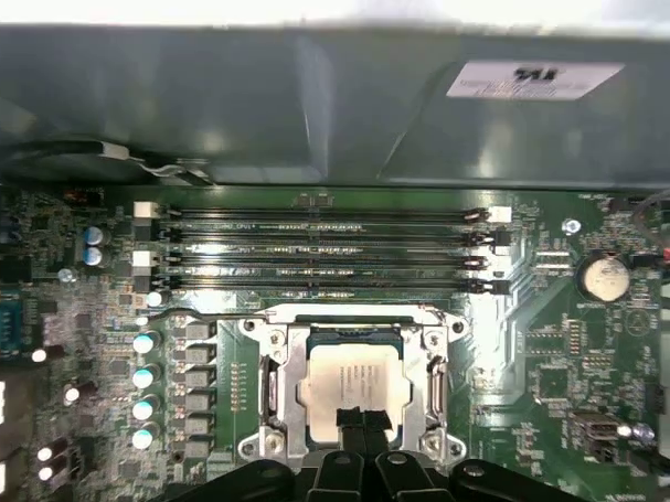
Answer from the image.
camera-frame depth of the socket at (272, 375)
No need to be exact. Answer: approx. 0.19 metres
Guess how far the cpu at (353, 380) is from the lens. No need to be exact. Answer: approx. 0.19 metres
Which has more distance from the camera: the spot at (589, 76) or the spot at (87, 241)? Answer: the spot at (87, 241)
